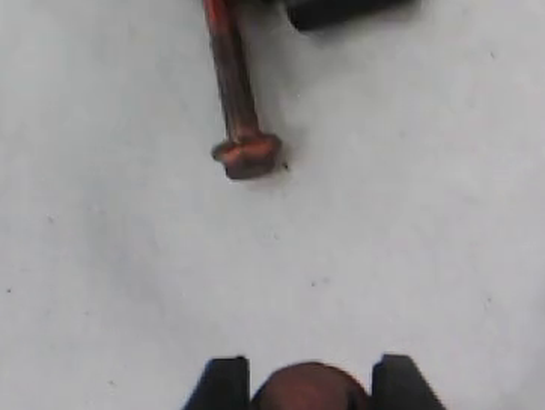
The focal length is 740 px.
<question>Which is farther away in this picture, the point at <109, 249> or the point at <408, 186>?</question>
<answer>the point at <109, 249></answer>
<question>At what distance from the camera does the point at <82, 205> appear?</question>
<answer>around 24.7 centimetres</answer>
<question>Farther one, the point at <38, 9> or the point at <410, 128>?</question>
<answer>the point at <38, 9></answer>
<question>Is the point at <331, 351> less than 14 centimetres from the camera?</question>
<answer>nope</answer>
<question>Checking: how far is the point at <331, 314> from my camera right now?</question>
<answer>around 20.4 centimetres</answer>
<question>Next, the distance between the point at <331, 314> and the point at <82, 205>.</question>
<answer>around 9.5 centimetres</answer>
